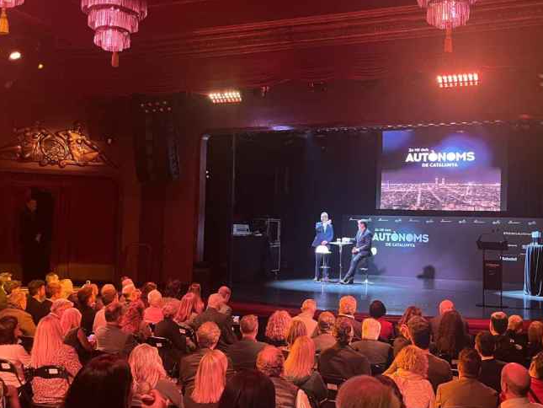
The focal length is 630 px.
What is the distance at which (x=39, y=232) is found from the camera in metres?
10.9

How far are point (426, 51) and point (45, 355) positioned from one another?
19.6 ft

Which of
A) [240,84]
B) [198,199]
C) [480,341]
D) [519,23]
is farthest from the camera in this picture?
[198,199]

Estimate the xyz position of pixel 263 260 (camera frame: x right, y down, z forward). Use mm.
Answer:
(-174, 1231, 13781)

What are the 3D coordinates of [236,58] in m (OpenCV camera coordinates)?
(-0.49, -2.09, 9.17)

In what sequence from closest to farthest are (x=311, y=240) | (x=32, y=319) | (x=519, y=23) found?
(x=32, y=319)
(x=519, y=23)
(x=311, y=240)

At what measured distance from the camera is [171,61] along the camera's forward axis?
9611 millimetres

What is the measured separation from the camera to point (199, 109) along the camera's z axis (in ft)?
36.3

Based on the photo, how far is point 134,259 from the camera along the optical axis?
11.3m

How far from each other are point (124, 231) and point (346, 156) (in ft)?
18.4

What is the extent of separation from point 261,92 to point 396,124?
2.32m

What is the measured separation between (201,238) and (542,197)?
7.00 m

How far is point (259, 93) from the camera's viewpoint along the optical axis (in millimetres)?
10530

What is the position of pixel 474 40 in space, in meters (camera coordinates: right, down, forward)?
(2.57, -2.08, 7.85)

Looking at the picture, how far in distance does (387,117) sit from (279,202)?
5.23 metres

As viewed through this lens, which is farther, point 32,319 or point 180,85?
point 180,85

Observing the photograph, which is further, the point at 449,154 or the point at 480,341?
the point at 449,154

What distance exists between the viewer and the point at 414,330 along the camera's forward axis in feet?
14.6

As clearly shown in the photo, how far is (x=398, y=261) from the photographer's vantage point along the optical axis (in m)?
14.2

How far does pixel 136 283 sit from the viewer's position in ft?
36.7

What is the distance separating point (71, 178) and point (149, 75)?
2.50 m

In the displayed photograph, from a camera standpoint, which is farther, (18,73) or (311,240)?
(311,240)

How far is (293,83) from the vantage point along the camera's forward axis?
9579 millimetres
